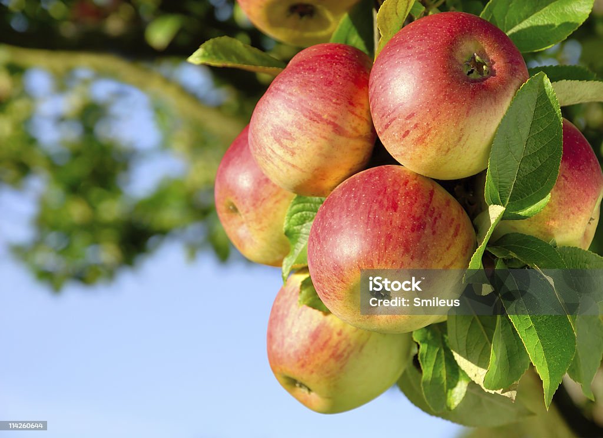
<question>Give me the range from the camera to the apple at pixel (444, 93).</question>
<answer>approximately 40.2 centimeters</answer>
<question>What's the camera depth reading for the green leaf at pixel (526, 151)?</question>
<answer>approximately 40.6 centimeters</answer>
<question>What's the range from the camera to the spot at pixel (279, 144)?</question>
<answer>approximately 44.3 centimeters</answer>
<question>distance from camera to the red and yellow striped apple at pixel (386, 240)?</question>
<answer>approximately 40.7 centimeters</answer>
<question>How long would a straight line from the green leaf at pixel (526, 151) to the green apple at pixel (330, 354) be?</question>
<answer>approximately 15.7 centimeters</answer>
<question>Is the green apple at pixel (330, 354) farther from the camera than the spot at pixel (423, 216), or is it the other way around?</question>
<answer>the green apple at pixel (330, 354)</answer>
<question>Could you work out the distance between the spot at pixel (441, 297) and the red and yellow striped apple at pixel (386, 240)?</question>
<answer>approximately 3.6 centimeters</answer>
